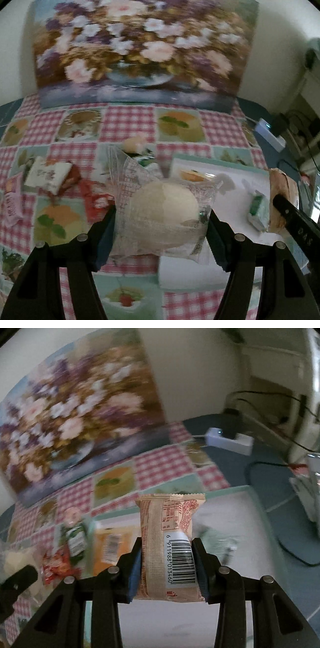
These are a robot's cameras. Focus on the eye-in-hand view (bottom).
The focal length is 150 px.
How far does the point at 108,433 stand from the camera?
35.9 centimetres

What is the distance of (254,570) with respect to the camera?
6.36 inches

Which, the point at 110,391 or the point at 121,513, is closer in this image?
the point at 121,513

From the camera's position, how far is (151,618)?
0.154 m

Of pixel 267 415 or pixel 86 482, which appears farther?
pixel 267 415

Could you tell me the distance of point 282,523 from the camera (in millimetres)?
193

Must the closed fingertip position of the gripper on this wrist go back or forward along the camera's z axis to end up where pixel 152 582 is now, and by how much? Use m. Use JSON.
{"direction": "back", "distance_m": 0.043}

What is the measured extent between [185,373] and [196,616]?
1.906ft

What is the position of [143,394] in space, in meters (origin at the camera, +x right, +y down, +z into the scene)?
(-0.041, -0.232, 0.321)

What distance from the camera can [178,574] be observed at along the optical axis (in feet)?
0.267

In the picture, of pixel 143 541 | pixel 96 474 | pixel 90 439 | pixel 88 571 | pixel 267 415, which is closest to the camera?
pixel 143 541

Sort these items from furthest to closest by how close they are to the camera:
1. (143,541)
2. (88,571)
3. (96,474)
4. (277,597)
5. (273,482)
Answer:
(96,474) > (273,482) > (88,571) > (143,541) > (277,597)

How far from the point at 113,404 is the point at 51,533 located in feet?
1.168

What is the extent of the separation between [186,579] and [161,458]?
1.035ft

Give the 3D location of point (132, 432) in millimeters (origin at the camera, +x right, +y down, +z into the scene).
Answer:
(-71, -145, 369)

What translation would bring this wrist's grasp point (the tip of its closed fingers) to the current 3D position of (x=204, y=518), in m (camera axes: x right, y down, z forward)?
(0.066, 0.002, 0.113)

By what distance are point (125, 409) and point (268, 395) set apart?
1.813 ft

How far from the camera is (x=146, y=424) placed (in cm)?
36.4

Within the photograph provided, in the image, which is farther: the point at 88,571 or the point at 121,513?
the point at 121,513

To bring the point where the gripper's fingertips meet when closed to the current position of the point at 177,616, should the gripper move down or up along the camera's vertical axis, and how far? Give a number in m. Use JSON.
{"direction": "down", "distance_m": 0.126}

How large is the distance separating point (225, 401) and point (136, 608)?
0.622 meters

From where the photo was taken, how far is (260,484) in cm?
25.3

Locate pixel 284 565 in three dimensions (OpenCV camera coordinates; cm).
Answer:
(16.4, 9.7, 12.9)

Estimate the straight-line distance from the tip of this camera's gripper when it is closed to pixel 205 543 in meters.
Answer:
0.084

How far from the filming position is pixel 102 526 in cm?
26.5

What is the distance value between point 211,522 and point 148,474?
178mm

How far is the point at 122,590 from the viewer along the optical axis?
0.192ft
